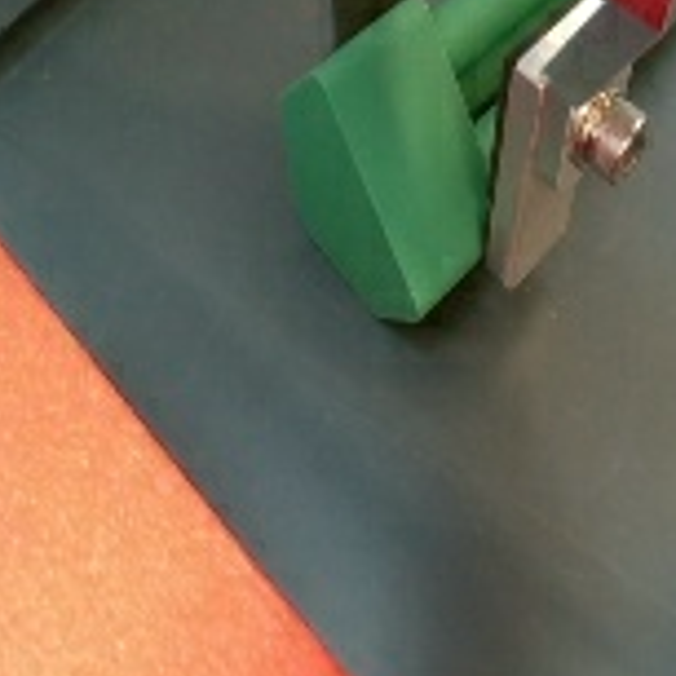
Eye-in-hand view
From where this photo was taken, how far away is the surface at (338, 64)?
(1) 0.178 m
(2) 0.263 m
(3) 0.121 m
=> 3
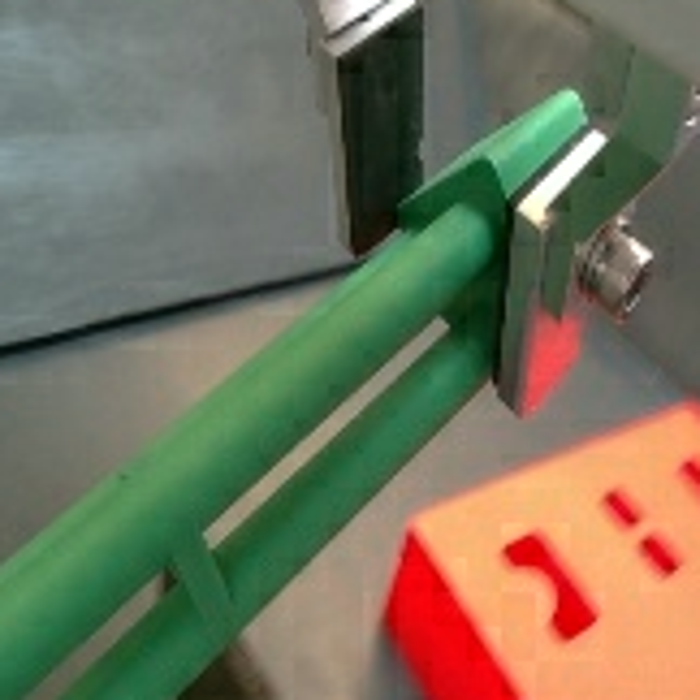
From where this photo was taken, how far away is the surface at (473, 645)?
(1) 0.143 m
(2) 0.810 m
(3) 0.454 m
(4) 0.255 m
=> 4
